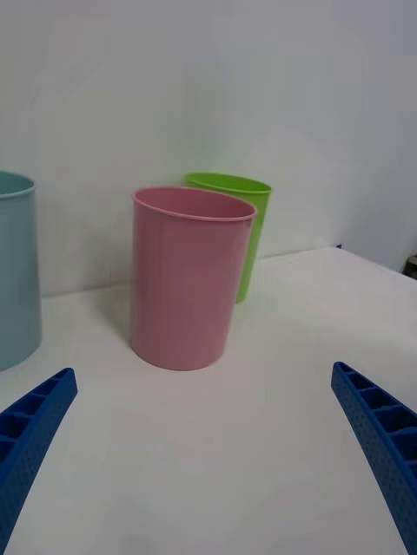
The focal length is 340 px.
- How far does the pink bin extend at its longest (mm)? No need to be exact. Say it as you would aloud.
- Two hundred sixty-seven millimetres.
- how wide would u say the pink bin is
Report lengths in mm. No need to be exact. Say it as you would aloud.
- One hundred thirty-nine millimetres.
